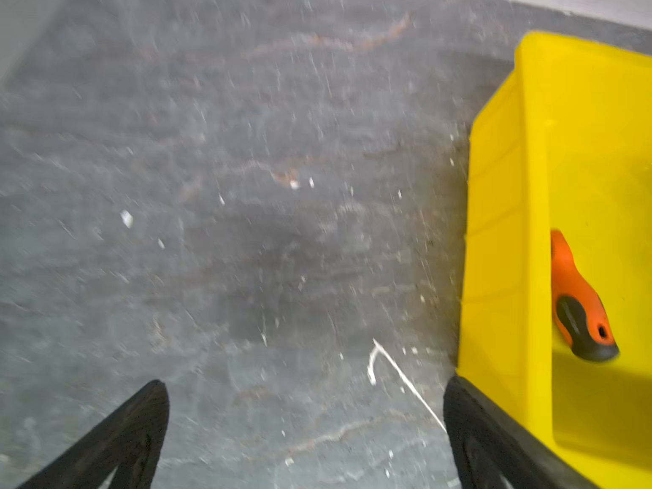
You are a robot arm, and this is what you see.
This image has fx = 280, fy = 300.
Should you shift left or right to be lined up with the yellow bin at <593, 133>?
Answer: Right
How far must you still advance to be level with the yellow bin at <593, 133> (centimeters)?
Answer: 19.1 cm
My hand camera: how far up or down to the yellow bin at <593, 133> from my aim (centimeters)?
Answer: Up: 5.7 cm
